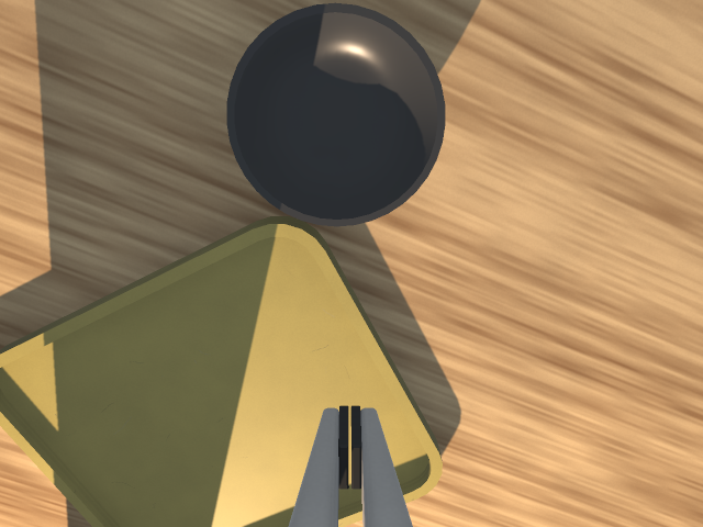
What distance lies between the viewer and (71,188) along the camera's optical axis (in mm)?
252

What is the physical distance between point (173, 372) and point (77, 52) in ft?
0.496

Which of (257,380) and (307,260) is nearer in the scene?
(307,260)

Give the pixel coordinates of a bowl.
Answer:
(335, 114)

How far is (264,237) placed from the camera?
0.818 feet

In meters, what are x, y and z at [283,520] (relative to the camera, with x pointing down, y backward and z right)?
(0.145, -0.324, -0.038)

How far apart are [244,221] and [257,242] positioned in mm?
11

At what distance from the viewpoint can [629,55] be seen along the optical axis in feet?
0.760

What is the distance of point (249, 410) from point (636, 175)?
21.4cm

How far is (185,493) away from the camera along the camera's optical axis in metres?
0.316

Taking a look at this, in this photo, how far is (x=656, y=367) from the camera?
0.289 m

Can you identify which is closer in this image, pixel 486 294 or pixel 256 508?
pixel 486 294

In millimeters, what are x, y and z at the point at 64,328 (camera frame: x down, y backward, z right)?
(30, -266, -133)

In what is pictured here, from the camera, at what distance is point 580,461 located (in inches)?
12.28

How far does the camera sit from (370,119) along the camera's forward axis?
23.7 cm

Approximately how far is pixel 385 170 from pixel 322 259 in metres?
0.048

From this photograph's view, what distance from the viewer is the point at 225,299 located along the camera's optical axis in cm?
27.0

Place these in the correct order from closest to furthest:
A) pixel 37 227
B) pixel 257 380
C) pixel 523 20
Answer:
pixel 523 20 < pixel 37 227 < pixel 257 380

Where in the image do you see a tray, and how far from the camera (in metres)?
[210,388], 0.289 metres
